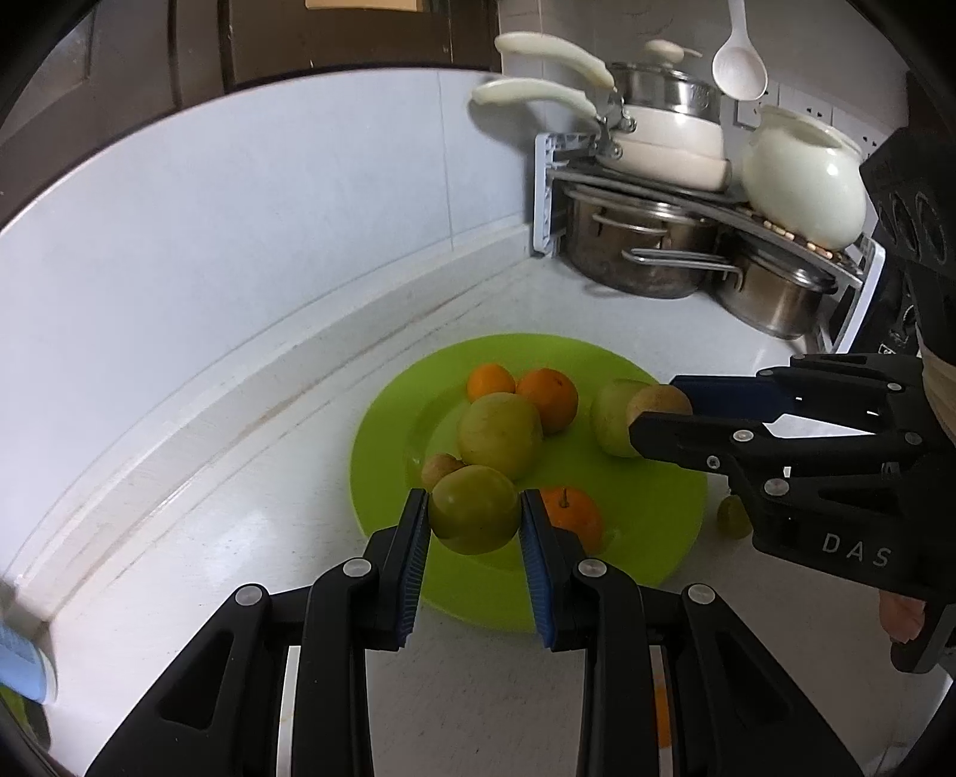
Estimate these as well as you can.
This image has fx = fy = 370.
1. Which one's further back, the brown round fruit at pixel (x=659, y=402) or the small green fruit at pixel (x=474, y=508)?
The brown round fruit.
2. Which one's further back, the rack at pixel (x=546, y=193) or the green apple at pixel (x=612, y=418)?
The rack.
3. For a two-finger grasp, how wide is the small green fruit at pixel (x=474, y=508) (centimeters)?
2.7 cm.
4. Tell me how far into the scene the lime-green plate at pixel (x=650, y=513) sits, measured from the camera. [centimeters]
18.5 cm.
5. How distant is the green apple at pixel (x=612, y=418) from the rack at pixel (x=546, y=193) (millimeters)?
317 mm.
